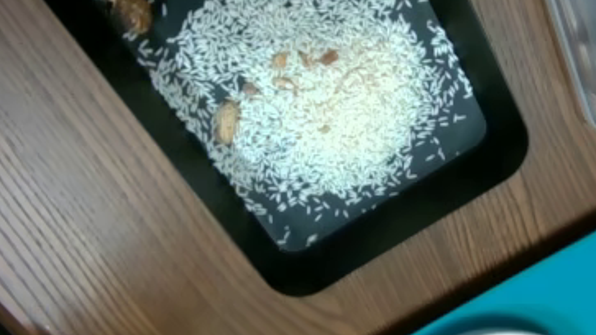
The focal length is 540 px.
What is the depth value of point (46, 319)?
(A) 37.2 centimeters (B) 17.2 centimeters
(A) 37.2 centimeters
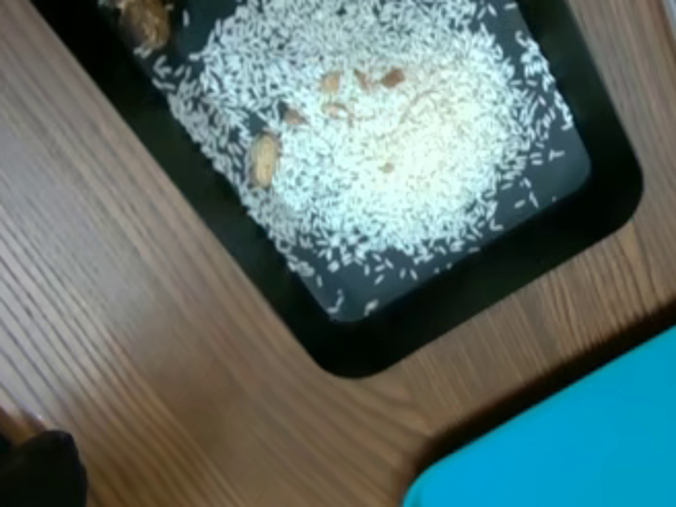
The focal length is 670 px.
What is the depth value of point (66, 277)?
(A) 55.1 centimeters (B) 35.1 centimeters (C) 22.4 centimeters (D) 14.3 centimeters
(B) 35.1 centimeters
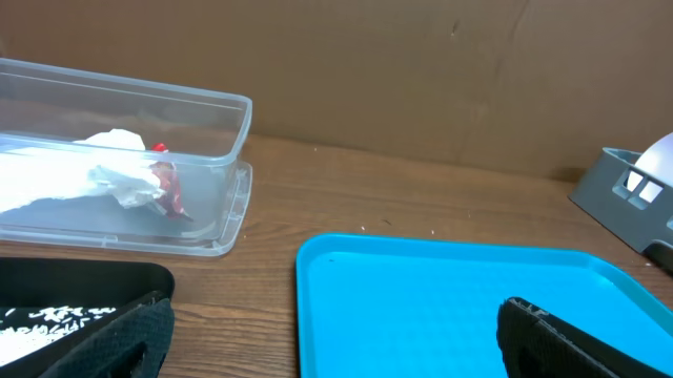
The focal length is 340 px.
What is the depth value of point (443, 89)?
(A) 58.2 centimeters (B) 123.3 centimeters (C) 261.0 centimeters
(A) 58.2 centimeters
